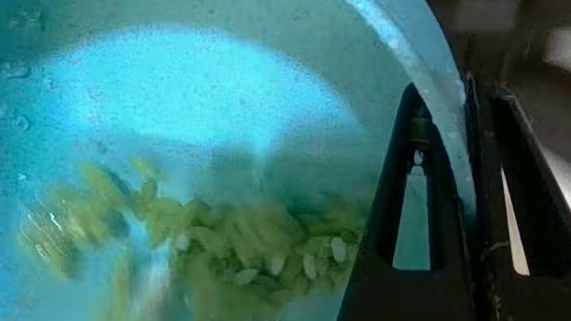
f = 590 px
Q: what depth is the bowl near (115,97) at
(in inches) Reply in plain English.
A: The bowl near (115,97) lies at roughly 7.3 in from the camera.
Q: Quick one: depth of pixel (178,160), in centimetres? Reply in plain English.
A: Measured from the camera, pixel (178,160) is 18.8 cm away.
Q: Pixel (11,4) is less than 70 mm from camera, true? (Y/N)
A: N.
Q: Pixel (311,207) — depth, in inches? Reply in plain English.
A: The camera is separated from pixel (311,207) by 7.0 in.
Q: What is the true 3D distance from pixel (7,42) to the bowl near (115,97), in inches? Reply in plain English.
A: The distance of pixel (7,42) from the bowl near (115,97) is about 1.2 in.
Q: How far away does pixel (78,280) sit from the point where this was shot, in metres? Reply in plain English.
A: In camera coordinates, pixel (78,280) has a depth of 0.185 m.
